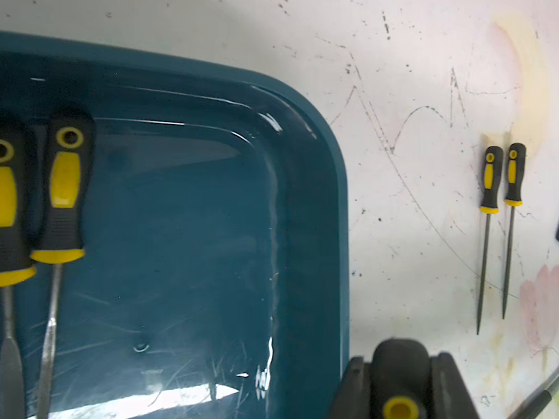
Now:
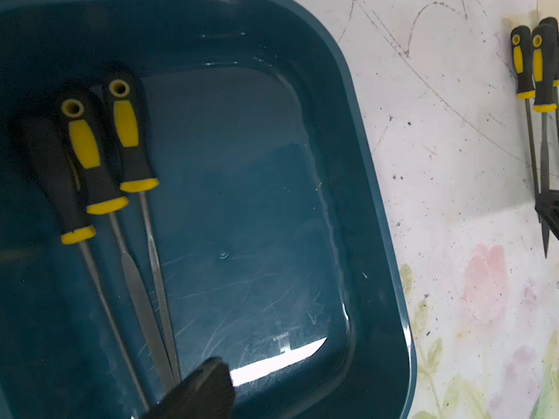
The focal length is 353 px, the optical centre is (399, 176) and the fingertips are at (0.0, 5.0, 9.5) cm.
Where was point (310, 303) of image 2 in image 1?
[231, 411]
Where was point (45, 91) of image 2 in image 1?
out of view
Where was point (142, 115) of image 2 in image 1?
[87, 170]
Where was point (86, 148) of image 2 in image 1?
out of view
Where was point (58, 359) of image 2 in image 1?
out of view
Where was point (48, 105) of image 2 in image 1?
out of view
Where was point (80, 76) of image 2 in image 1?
[17, 108]
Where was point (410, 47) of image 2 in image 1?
[396, 144]
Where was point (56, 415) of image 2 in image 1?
out of view
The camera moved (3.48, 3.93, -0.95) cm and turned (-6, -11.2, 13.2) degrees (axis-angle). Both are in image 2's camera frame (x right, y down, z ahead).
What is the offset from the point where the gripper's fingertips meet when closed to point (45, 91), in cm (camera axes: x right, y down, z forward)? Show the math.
Same point in image 1: out of view, so can't triangulate
Estimated depth ≈ 17.5 cm
Right of the camera ≈ -17.5 cm
Down from the camera ≈ -4.0 cm
Offset = (right, down, depth) − fingertips = (-17.5, -4.0, 17.5) − (0.0, 5.0, 9.5) = (-17.5, -9.0, 8.0) cm
Between the fingers? no
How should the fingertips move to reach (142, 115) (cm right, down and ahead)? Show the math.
Same point in image 1: (87, 170)
Lens distortion: small
Without the rotation = (87, 170) rotated by (6, 11.2, -13.2) degrees = (195, 191)
Parallax in y = 191 − 115 = 76 px
Pixels from centre = 191 − 176 = 15 px
Depth = (focal length × move down − pixels from centre × move ahead) / parallax = (353 × 3.93 − 15 × (-0.95)) / 76 = (1387.29 − (-14.25)) / 76 = 1401.54 / 76 = 18.4 cm
Right of the camera ≈ -13.4 cm
Down from the camera ≈ -3.0 cm
Offset = (right, down, depth) − fingertips = (-13.4, -3.0, 18.4) − (0.0, 5.0, 9.5) = (-13.4, -8.0, 8.9) cm
Between the fingers? no
